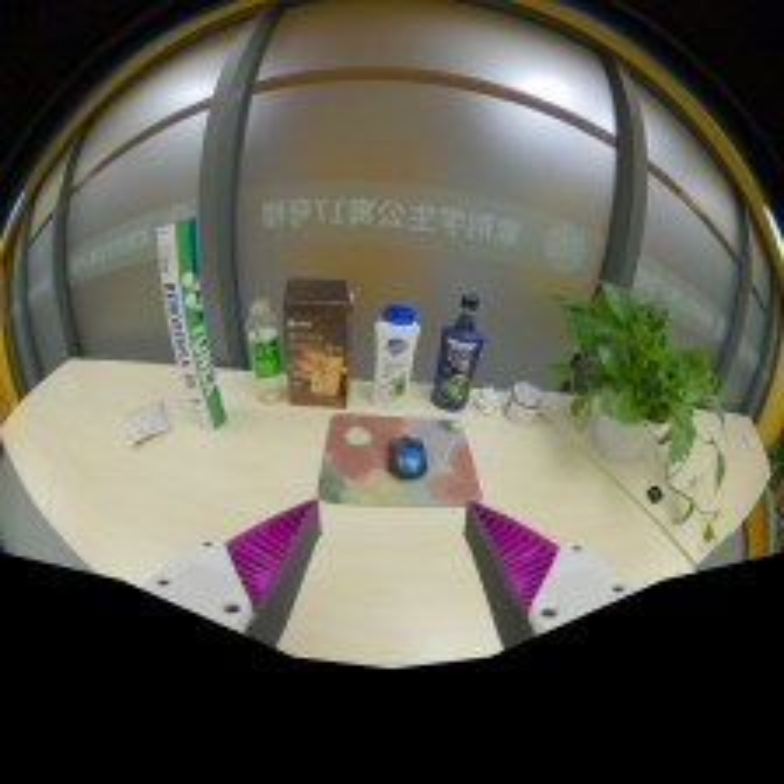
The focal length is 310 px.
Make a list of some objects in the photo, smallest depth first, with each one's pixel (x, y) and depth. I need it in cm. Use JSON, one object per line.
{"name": "long green white box", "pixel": [176, 243], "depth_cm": 31.8}
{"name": "blue computer mouse", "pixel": [407, 460], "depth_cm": 46.7}
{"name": "crumpled white object", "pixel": [148, 421], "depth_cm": 47.5}
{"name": "brown box", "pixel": [320, 313], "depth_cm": 49.5}
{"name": "white bottle", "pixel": [260, 327], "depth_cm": 51.4}
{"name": "colorful mouse pad", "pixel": [355, 446], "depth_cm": 52.8}
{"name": "white bottle", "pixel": [397, 330], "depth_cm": 53.2}
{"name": "dark blue pump bottle", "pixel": [460, 344], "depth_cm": 54.7}
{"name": "small white jar", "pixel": [523, 404], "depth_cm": 58.4}
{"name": "crumpled white object", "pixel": [488, 400], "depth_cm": 63.4}

